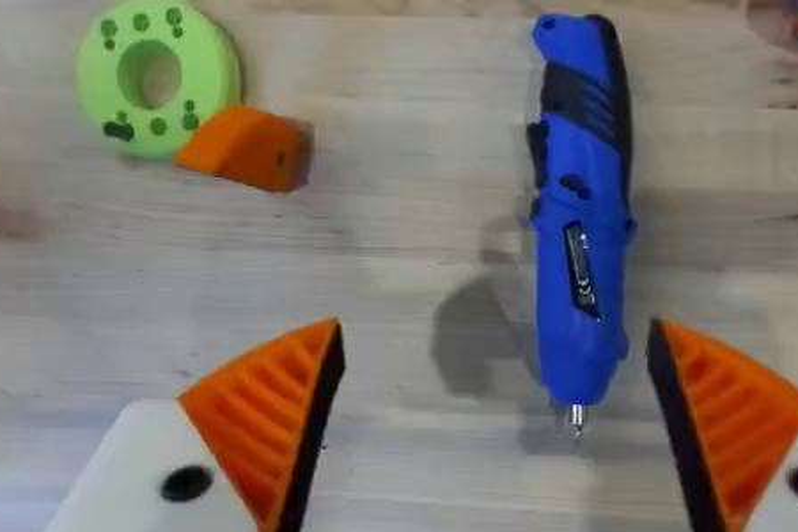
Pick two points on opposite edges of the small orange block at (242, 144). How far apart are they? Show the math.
True size ≈ 3.7 cm
Edges: (233, 179), (253, 109)
Size in pixels = √((253 - 233)² + (179 - 109)²) = 73 px
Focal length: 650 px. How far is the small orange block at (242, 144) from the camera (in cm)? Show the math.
Distance from the camera = focal length · true size / size in pixels = 650 · 3.7 / 73 = 32.9 cm
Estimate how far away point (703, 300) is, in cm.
36.9
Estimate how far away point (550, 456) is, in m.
0.383
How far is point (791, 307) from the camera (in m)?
0.366
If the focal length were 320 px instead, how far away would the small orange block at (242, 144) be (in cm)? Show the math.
Distance from the camera = focal length · true size / size in pixels = 320 · 3.7 / 73 = 16.2 cm
